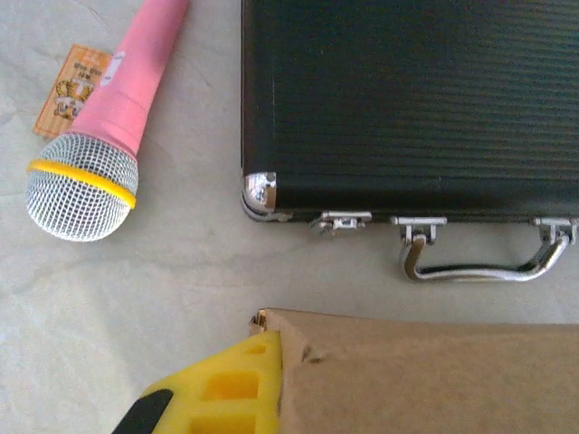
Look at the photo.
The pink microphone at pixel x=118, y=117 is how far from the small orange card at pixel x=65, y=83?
53 mm

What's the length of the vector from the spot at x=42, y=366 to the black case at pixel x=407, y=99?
241 mm

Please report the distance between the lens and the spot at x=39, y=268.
201 mm

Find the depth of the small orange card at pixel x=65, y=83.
207 mm

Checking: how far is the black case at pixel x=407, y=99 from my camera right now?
178 mm

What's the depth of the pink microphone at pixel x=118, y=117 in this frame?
185 mm

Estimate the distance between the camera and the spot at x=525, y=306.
238 mm

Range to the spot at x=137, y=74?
198 mm

